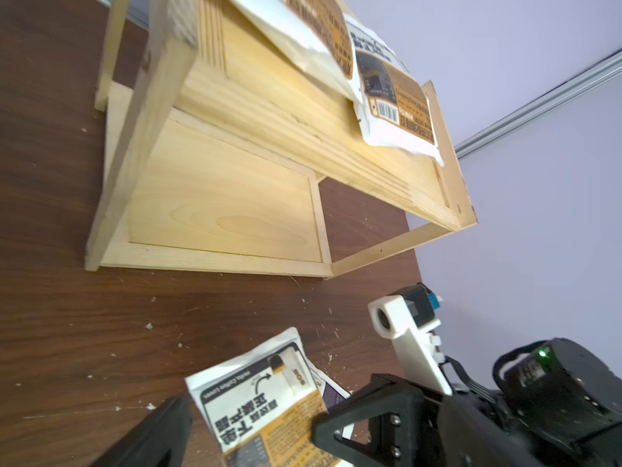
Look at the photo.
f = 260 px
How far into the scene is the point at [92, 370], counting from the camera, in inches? I'd say 8.0 inches.
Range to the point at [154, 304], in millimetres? It's 249 millimetres away.
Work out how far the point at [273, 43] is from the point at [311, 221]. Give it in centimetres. I'd say 29.1 centimetres.
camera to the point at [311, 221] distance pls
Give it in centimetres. It's 41.7 centimetres away.
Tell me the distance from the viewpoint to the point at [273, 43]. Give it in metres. Somewhere near 0.135 metres.
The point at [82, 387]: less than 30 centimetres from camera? yes
